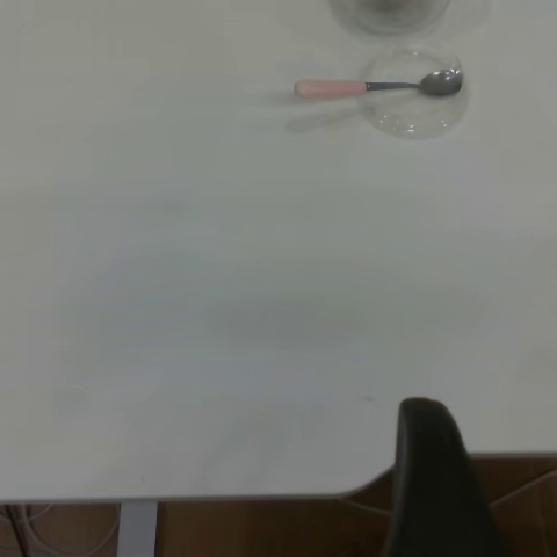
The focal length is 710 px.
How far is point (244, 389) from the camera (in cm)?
47.4
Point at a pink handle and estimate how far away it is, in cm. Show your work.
Position in the image: (305, 87)
Edges: (294, 88), (366, 88)
Apparent span = 366 - 294 = 72 px
Physical span ≈ 5.7 cm
Distance = focal length × physical span / apparent span = 710 × 5.7 / 72 = 56.2 cm
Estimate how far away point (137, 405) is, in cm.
47.0
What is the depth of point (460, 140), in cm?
55.3
